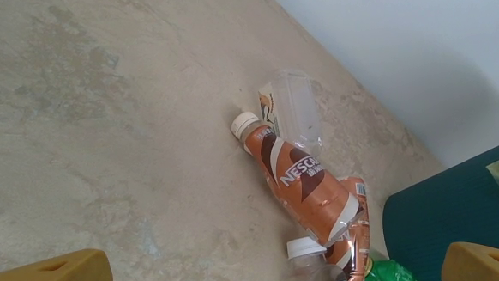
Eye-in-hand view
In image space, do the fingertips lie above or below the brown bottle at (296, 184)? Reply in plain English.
The fingertips appear below the brown bottle at (296, 184) in the photo.
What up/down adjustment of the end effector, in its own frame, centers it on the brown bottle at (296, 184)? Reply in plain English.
The gripper's vertical error to the brown bottle at (296, 184), expressed in its own frame, is 10.8 centimetres down.
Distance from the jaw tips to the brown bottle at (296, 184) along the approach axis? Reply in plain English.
The along-axis distance from the fingertips to the brown bottle at (296, 184) works out to 20.1 centimetres.
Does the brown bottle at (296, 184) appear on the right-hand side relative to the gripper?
Yes.
